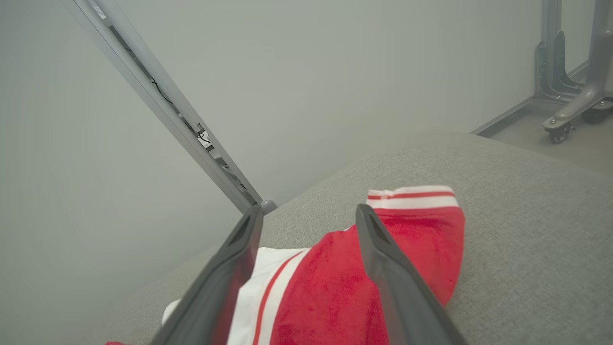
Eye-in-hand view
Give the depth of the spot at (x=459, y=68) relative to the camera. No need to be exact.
62 centimeters
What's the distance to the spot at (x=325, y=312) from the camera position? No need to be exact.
17 centimeters
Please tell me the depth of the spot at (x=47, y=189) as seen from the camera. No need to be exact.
49 centimeters
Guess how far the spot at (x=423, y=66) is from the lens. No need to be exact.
60 centimeters
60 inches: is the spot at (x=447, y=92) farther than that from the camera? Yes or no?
no
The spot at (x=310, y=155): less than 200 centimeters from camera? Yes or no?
yes
